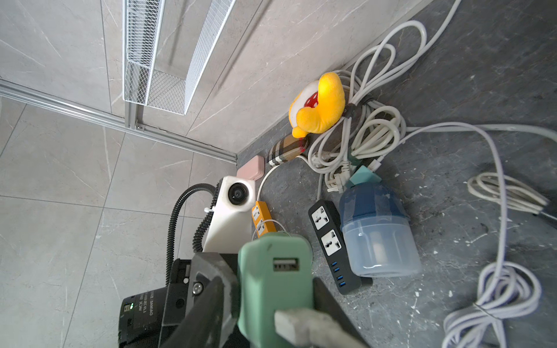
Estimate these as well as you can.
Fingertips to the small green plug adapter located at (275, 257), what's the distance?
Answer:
2.6 centimetres.
